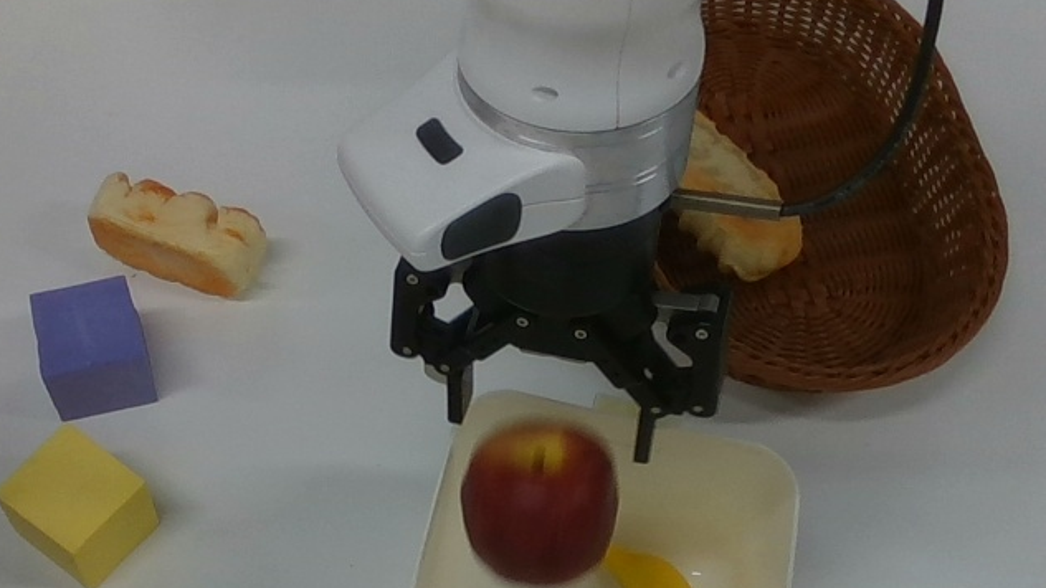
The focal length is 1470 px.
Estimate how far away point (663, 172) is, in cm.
53.0
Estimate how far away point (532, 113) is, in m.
0.499
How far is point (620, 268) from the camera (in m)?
0.570
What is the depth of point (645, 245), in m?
0.572
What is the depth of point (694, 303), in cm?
61.1
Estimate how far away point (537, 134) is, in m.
0.504
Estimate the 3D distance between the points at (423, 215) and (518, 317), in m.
0.118
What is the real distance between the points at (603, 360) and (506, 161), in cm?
14.1
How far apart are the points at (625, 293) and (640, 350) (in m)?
0.062
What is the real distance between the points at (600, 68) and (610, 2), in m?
0.028
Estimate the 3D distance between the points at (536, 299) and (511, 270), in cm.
1.6
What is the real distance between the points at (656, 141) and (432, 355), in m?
0.188
